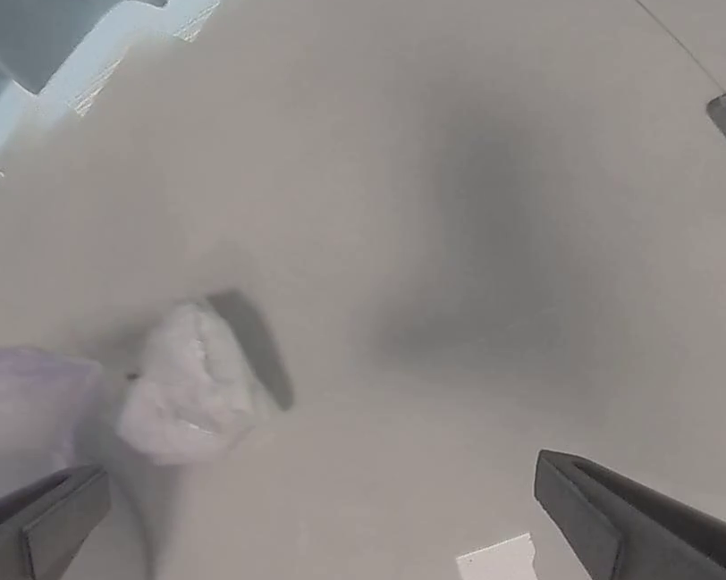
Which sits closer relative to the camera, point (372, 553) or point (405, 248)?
point (372, 553)

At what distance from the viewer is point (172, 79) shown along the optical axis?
1.565 ft

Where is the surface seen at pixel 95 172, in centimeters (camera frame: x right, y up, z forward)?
(-30.9, 13.3, 47.1)

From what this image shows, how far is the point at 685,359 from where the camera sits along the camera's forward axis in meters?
0.26

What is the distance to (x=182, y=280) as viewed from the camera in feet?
1.27

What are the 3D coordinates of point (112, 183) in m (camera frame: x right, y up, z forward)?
(-0.275, 0.114, 0.455)

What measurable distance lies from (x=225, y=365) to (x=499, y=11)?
0.38 m

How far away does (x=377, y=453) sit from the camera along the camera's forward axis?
0.30m

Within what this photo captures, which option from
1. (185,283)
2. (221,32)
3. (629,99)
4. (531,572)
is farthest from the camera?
(221,32)

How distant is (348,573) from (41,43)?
685mm

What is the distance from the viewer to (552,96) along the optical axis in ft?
1.10

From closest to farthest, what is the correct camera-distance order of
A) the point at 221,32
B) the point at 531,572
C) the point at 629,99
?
the point at 531,572
the point at 629,99
the point at 221,32

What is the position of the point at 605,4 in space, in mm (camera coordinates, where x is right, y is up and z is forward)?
(222, 249, 342)

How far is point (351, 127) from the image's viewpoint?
38.1cm

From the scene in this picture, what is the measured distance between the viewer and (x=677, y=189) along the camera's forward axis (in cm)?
28.9

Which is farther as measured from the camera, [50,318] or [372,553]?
[50,318]

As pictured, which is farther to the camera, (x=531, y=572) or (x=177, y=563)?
(x=177, y=563)

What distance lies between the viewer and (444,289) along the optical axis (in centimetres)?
32.0

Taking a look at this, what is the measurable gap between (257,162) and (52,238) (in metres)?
0.28

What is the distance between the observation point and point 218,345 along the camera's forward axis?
293 millimetres

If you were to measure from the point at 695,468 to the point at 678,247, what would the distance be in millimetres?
143

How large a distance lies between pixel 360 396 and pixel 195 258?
0.19m

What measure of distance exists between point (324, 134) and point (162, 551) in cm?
37.4
